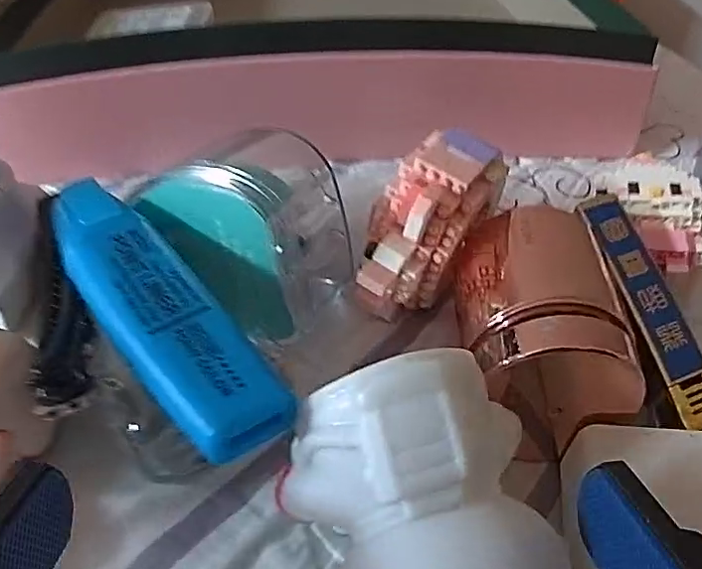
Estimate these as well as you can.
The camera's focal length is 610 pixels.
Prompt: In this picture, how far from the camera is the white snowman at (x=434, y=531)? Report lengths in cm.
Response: About 9.7 cm.

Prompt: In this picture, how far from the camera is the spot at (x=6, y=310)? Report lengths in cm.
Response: About 15.5 cm.

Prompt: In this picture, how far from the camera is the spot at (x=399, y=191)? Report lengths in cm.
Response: About 15.3 cm.

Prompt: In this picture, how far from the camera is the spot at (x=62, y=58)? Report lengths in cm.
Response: About 18.7 cm.

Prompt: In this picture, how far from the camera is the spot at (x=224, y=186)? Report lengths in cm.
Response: About 15.2 cm.

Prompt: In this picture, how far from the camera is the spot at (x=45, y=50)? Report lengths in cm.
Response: About 18.4 cm.

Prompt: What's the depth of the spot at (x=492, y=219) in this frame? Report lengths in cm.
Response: 16.2 cm, roughly.

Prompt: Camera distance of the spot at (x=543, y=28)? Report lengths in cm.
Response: 20.2 cm.

